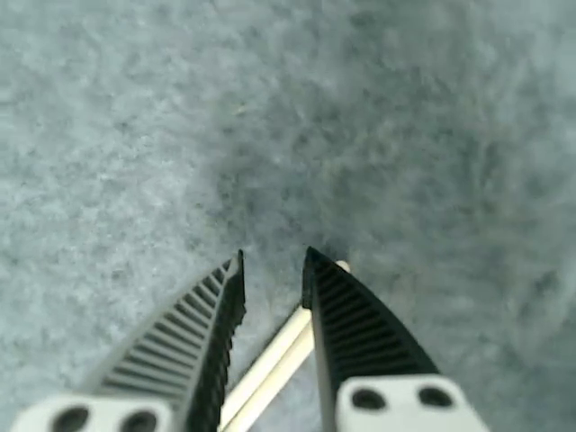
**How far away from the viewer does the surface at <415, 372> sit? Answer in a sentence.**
The surface at <415, 372> appears at a camera distance of 8.1 centimeters.

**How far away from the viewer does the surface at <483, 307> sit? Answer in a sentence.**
The surface at <483, 307> appears at a camera distance of 12.6 centimeters.

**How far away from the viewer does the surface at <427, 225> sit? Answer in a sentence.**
The surface at <427, 225> appears at a camera distance of 12.2 centimeters.

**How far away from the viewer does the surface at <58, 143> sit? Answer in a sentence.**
The surface at <58, 143> appears at a camera distance of 12.4 centimeters.

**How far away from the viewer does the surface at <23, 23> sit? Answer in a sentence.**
The surface at <23, 23> appears at a camera distance of 11.7 centimeters.

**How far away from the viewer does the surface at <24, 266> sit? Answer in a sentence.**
The surface at <24, 266> appears at a camera distance of 13.2 centimeters.

